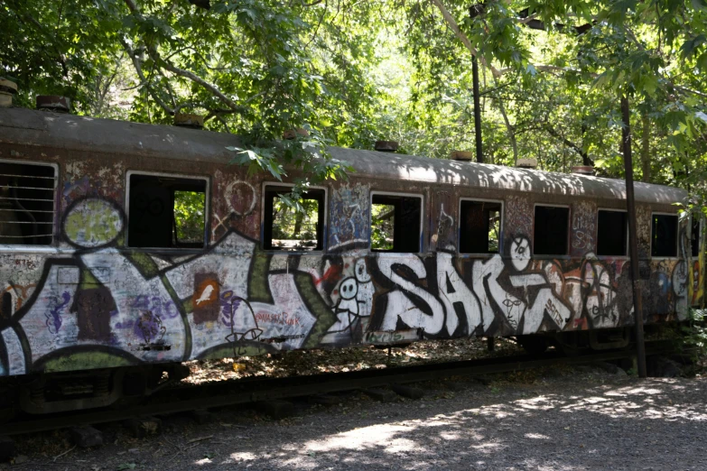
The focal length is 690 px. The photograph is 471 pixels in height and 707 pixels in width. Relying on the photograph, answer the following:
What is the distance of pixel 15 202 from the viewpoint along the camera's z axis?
5.84 metres

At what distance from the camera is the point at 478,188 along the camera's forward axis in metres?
8.65

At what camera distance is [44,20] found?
36.7 feet

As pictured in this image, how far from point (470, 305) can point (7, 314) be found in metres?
5.21

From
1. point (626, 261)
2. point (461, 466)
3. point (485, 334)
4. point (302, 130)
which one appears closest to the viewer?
point (461, 466)

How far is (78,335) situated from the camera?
5801 millimetres

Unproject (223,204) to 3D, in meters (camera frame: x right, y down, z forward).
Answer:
(-1.27, -0.30, 6.67)

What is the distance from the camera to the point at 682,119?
21.6 ft

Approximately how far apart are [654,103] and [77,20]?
332 inches

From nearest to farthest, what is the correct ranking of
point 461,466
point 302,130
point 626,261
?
point 461,466, point 302,130, point 626,261

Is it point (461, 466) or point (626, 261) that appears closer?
point (461, 466)

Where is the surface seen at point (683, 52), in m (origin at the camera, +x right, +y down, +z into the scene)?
(2.75, -1.52, 5.70)

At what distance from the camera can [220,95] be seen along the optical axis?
10.9 m

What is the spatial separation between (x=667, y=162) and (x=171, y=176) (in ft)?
39.4

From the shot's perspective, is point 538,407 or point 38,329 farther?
point 538,407

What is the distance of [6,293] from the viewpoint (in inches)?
214

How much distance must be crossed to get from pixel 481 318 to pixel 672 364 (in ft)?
13.2

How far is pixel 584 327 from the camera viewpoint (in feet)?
32.3

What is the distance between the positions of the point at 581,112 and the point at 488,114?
5213 millimetres

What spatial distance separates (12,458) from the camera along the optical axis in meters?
5.59

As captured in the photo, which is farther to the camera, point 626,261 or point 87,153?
point 626,261

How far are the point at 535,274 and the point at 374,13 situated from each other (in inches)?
285

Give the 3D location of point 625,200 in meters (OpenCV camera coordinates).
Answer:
(4.14, -0.53, 10.45)
